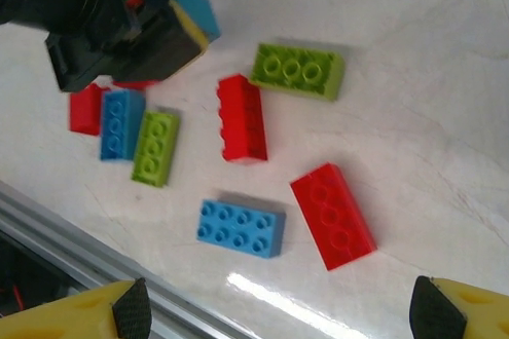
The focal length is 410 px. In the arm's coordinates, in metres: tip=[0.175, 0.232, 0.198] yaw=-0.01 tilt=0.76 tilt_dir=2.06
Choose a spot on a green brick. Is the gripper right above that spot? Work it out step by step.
Green brick: pixel (303, 72)
Going straight down, the gripper lands at: (400, 251)
Gap right in the image ≈ -0.053 m
Gap up in the image ≈ 0.123 m
Image right, in the arm's axes = (cos(yaw), sin(yaw)) = (cos(-0.01), sin(-0.01)) = (1.000, -0.010)
Image up, in the arm's axes = (-sin(yaw), cos(yaw)) = (0.010, 1.000)
Move = gap right · image right + gap up · image up = -0.053 · (1.000, -0.010) + 0.123 · (0.010, 1.000) = (-0.052, 0.124) m
Target = tip + move = (0.175, 0.232) + (-0.052, 0.124) = (0.123, 0.356) m
Length of the move = √((-0.052)² + 0.124²) = 0.134 m
Lined up (within 0.02 m)? 0.134 ≥ 0.02, so no
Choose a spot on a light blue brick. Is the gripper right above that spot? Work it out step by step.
Light blue brick: pixel (196, 5)
Going straight down, the gripper lands at: (400, 251)
Gap right in the image ≈ -0.112 m
Gap up in the image ≈ 0.165 m
Image right, in the arm's axes = (cos(yaw), sin(yaw)) = (cos(-0.01), sin(-0.01)) = (1.000, -0.010)
Image up, in the arm's axes = (-sin(yaw), cos(yaw)) = (0.010, 1.000)
Move = gap right · image right + gap up · image up = -0.112 · (1.000, -0.010) + 0.165 · (0.010, 1.000) = (-0.110, 0.166) m
Target = tip + move = (0.175, 0.232) + (-0.110, 0.166) = (0.065, 0.398) m
Length of the move = √((-0.110)² + 0.166²) = 0.199 m
Lined up (within 0.02 m)? 0.199 ≥ 0.02, so no
